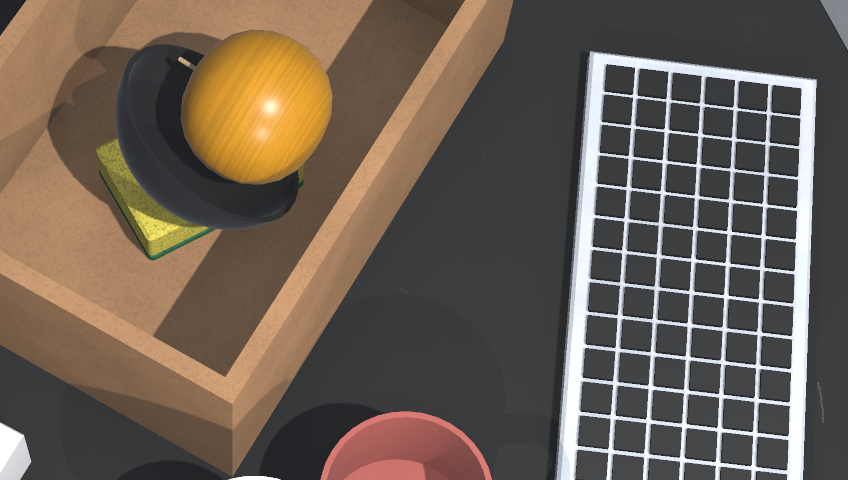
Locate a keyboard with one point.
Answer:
(689, 275)

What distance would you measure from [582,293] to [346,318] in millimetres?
128

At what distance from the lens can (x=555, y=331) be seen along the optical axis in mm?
1222

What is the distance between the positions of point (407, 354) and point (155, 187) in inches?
6.88

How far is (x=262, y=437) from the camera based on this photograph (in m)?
1.186

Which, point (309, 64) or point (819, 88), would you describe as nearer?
point (309, 64)

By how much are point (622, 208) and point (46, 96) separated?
31.9 cm

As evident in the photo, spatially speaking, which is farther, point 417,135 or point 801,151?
point 801,151

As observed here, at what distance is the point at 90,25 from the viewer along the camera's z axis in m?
1.222

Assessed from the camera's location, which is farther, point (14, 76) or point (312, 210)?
point (312, 210)

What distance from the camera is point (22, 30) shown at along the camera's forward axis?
1.133 metres

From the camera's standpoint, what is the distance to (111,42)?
1.265 meters

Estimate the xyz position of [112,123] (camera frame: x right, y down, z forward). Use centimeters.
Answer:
(-17.2, -6.4, 124.6)

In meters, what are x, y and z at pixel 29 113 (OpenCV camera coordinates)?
(-0.210, -0.067, 1.202)

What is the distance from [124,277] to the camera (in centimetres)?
121.1

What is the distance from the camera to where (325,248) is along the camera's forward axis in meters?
1.100

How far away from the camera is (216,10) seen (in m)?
1.278

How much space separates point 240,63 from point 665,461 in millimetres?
304
